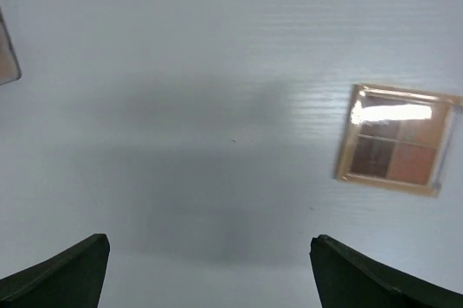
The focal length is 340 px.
<question>is the multicoloured eyeshadow palette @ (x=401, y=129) less than 4 centimetres across</question>
<answer>No</answer>
<question>Would the multicoloured eyeshadow palette have to shift to the right or to the left to be centred horizontally in the shot?</question>
<answer>left</answer>
